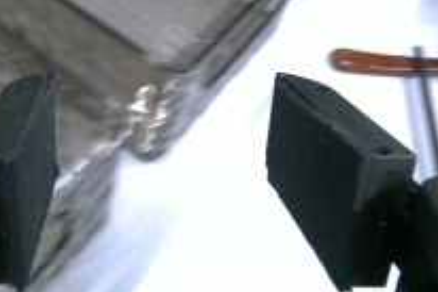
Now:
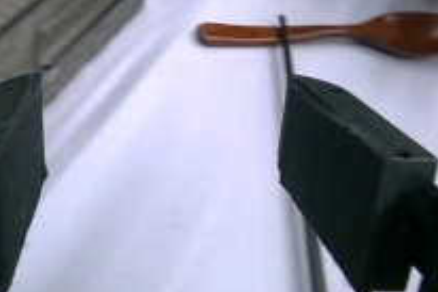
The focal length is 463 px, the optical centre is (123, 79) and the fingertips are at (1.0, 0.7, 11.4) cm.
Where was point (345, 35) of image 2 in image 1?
out of view
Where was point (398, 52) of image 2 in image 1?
out of view
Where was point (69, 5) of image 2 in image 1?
[242, 31]
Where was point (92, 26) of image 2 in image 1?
[244, 48]
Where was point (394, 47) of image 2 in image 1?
out of view
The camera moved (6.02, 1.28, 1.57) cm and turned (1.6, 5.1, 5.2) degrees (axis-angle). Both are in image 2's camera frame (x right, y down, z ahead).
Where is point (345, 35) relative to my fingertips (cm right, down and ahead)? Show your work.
Match in image 1: out of view, so can't triangulate
Depth by eye ≈ 30.0 cm
Right of the camera = (x − centre x) × depth ÷ focal length = (345 − 123) × 30.0 ÷ 463 = 14.4 cm
Down from the camera = (y − centre y) × depth ÷ focal length = (35 − 79) × 30.0 ÷ 463 = -2.9 cm
From the fingertips = (right, down, depth) − fingertips = (14.4, -2.9, 30.0) − (1.0, 0.7, 11.4) = (13.4, -3.6, 18.6) cm
Would closing now pinch that exact spot? no
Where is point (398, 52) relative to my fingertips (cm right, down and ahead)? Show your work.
Match in image 1: out of view, so can't triangulate
Depth by eye ≈ 29.7 cm
Right of the camera ≈ 17.8 cm
Down from the camera ≈ -1.7 cm
From the fingertips = (right, down, depth) − fingertips = (17.8, -1.7, 29.7) − (1.0, 0.7, 11.4) = (16.8, -2.4, 18.3) cm
Would closing now pinch that exact spot? no
